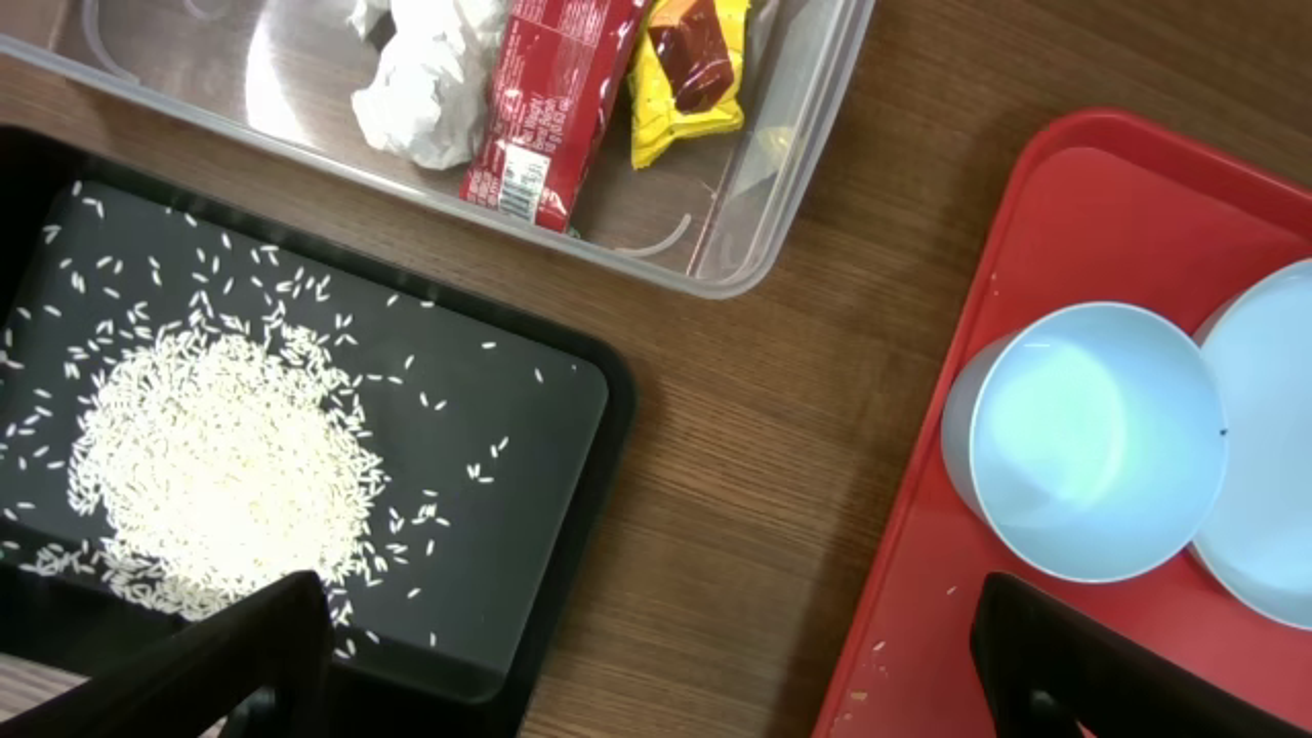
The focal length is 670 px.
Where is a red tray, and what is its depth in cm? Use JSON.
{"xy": [1140, 222], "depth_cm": 32.8}
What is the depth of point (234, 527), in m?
0.283
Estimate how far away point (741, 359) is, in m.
0.310
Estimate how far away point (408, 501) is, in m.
0.291
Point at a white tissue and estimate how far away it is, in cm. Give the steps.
Location: (421, 109)
Opposite edges: (380, 65), (485, 87)
Size in the image = sqrt((485 - 380)^2 + (87 - 65)^2) = 107 px
Physical size: about 3.8 cm
Distance from the camera = focal length * physical size / size in the image = 670 * 3.8 / 107 = 23.8 cm
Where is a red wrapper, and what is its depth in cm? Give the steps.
Location: (570, 37)
Opposite edges: (495, 82), (607, 117)
Size in the image = sqrt((607 - 495)^2 + (117 - 82)^2) = 117 px
Physical size: about 4.5 cm
Distance from the camera = focal length * physical size / size in the image = 670 * 4.5 / 117 = 25.8 cm
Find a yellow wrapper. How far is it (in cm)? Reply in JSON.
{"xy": [663, 124], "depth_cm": 27.9}
